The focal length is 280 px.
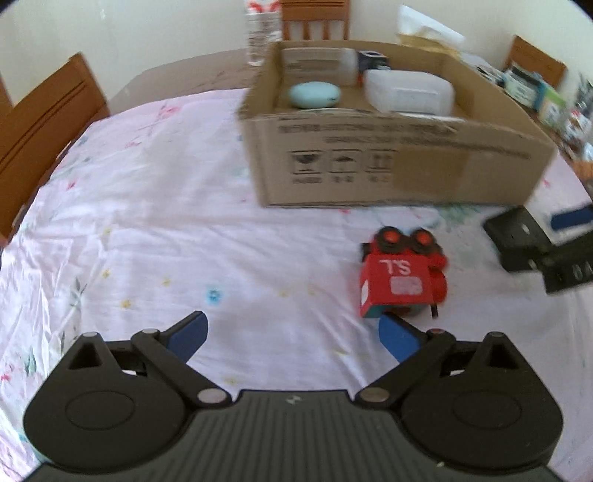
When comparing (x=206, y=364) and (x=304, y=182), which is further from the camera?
(x=304, y=182)

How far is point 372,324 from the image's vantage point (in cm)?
15.2

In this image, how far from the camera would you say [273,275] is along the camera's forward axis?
0.17 meters

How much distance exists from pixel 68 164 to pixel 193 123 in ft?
0.65

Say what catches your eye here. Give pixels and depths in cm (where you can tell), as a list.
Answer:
- red toy train (401,274): 13.9 cm
- cardboard box (400,163): 16.7 cm
- water bottle (259,33)

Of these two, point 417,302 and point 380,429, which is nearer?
point 380,429

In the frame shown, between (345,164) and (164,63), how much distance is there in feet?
4.39

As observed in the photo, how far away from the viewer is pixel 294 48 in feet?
0.91

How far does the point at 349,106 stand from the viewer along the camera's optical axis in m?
0.27

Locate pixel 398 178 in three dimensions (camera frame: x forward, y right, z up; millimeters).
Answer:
(178, 73, 49)

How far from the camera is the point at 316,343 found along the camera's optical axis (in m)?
0.15

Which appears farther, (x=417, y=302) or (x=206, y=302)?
(x=206, y=302)

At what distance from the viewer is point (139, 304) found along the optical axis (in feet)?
0.53

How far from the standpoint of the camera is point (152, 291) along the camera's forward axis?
0.17 m

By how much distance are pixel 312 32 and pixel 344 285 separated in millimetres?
1208

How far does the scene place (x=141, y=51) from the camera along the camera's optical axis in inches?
36.02

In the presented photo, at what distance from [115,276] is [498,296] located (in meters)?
0.28

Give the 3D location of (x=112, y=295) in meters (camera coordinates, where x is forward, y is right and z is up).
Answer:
(0.165, -0.129, -0.033)
